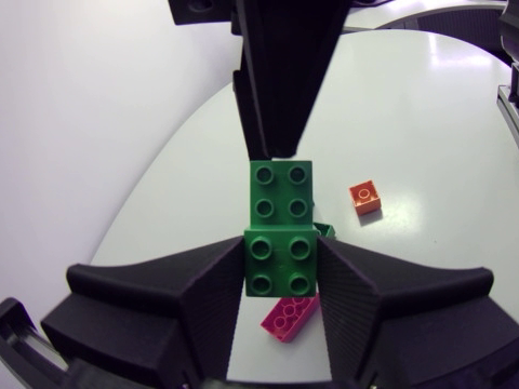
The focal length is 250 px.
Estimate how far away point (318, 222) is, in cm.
30.6
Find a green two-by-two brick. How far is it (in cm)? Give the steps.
Location: (281, 233)
Opposite edges: (247, 229), (315, 229)
Apparent size = 315 - 247 = 68 px
True size ≈ 3.0 cm
Depth = focal length · true size / apparent size = 250 · 3.0 / 68 = 11.0 cm
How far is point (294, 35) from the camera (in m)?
0.08
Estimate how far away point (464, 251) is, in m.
0.19
